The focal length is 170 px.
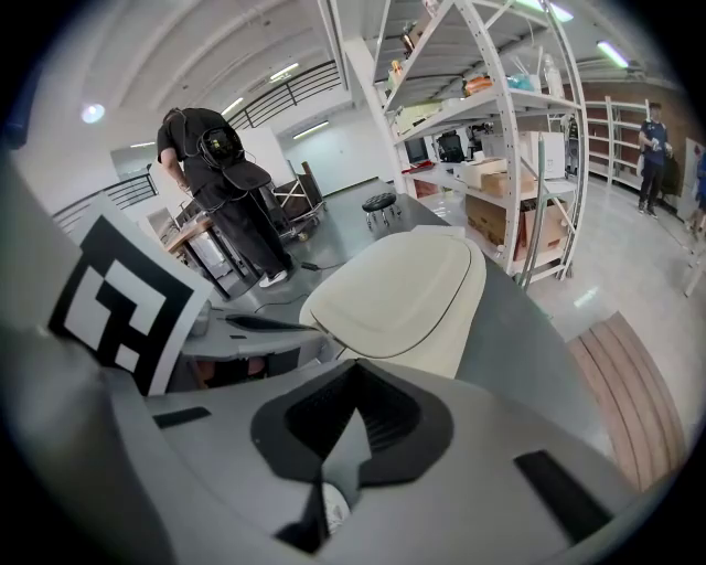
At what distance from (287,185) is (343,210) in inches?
38.33

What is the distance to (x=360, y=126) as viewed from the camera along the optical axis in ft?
12.824

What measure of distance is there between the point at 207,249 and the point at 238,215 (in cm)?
183.7

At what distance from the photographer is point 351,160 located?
4.539 m

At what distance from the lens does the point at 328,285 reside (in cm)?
27.0

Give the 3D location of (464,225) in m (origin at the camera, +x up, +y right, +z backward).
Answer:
(0.444, 0.918, -1.212)

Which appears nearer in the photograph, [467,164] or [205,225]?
[467,164]

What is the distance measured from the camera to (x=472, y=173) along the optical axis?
600 millimetres

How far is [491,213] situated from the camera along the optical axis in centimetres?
78.7

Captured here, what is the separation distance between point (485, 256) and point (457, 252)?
0.724 metres

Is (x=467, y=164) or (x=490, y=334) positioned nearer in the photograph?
(x=490, y=334)

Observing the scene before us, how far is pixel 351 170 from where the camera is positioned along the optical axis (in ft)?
15.505

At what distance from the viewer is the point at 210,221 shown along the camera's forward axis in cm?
104.1

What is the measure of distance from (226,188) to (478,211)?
164.1 centimetres

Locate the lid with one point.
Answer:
(403, 290)

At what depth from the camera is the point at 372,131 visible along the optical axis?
4001 mm

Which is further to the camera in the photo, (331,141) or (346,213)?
(331,141)

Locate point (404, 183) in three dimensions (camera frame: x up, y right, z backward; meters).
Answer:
(1.292, 0.673, -2.043)
